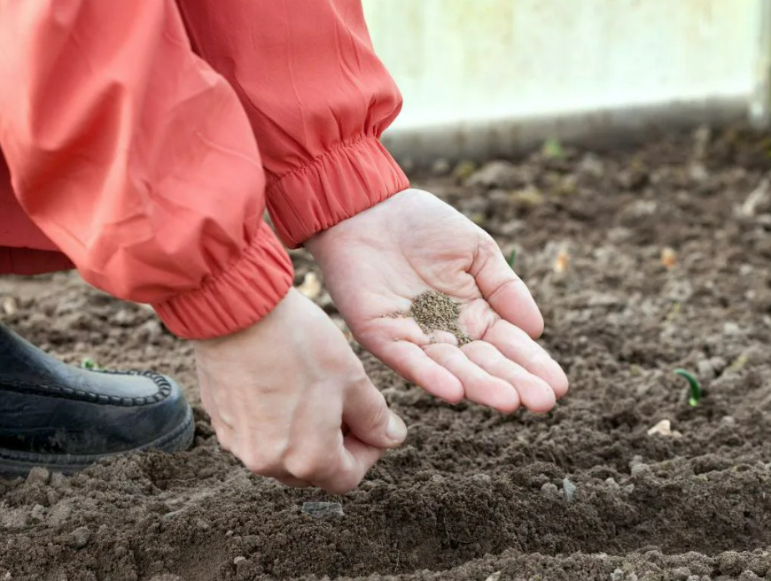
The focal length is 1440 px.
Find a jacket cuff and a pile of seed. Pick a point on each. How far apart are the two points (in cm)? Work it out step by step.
Jacket cuff: pixel (333, 189), depth: about 92.7 cm
Pile of seed: pixel (437, 314), depth: about 93.6 cm
Offset in the image plane: about 10.5 cm
Depth offset = 93.6 - 92.7 = 0.9 cm
Total distance = sqrt(offset in the image plane^2 + depth offset^2) = sqrt(10.5^2 + 0.9^2) = 10.5 cm
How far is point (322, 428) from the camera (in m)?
0.812
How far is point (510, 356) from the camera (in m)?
0.908
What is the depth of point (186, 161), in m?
0.771
